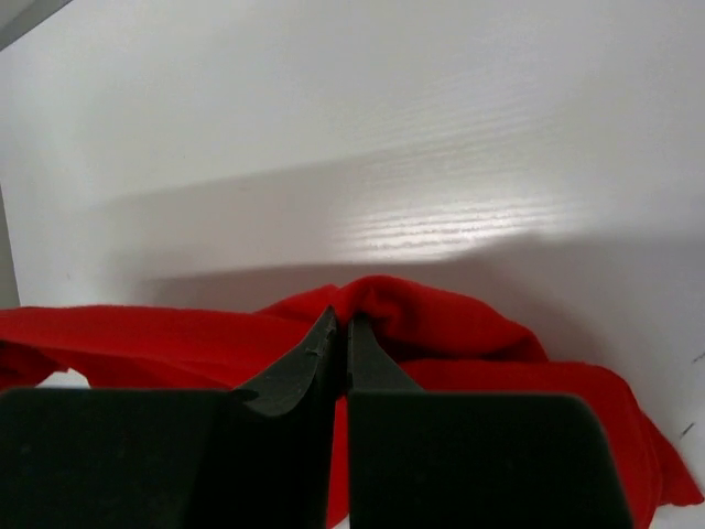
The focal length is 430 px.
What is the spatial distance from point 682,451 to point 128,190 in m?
0.463

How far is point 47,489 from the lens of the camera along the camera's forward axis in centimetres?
3.0

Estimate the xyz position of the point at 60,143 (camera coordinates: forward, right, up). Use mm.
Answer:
(476, -336, 131)

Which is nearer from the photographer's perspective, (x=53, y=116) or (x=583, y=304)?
(x=583, y=304)

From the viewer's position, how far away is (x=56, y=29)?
45.2 centimetres

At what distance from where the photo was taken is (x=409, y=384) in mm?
84

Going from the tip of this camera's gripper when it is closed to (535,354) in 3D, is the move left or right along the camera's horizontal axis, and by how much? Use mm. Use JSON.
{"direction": "right", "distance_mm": 88}

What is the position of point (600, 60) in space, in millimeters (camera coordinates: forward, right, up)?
(201, 112, 95)

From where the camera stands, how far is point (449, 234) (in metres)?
0.251

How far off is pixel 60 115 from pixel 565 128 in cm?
51.1

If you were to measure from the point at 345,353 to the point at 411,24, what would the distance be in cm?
21.7

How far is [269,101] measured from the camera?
12.19 inches

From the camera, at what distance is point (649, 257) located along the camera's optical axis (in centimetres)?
20.0

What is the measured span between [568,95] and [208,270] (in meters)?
0.293

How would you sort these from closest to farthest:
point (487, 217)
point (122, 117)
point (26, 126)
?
point (487, 217)
point (122, 117)
point (26, 126)

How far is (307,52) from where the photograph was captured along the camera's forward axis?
287mm

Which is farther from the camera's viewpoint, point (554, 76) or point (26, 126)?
point (26, 126)

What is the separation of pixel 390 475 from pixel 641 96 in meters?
0.225

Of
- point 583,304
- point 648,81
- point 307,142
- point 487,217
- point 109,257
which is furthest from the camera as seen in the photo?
point 109,257

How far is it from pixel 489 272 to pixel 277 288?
161 millimetres

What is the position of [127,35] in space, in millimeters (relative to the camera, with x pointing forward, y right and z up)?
(388, -214, 205)

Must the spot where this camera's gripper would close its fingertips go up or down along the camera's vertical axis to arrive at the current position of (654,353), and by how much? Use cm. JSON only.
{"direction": "down", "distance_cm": 2.5}

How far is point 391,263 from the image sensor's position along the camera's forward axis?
10.74 inches

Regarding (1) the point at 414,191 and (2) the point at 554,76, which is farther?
(1) the point at 414,191

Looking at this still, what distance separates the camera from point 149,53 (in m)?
0.375

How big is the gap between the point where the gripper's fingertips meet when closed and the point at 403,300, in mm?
21

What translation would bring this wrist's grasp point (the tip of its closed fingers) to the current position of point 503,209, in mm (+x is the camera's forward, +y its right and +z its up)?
(84, 82, 47)
